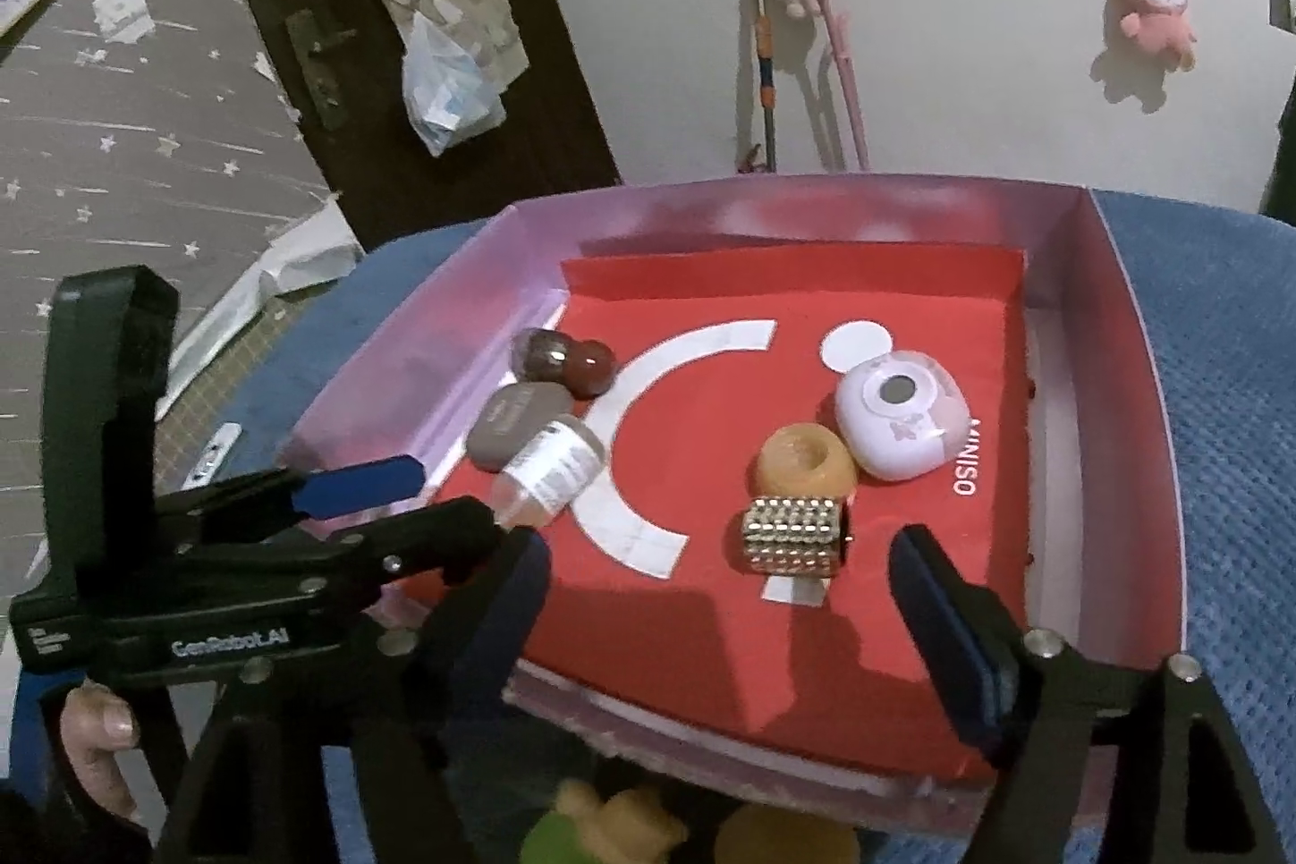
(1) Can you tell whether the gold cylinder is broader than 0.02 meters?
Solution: yes
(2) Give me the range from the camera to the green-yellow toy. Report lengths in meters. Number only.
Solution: 0.097
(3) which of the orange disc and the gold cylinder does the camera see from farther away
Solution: gold cylinder
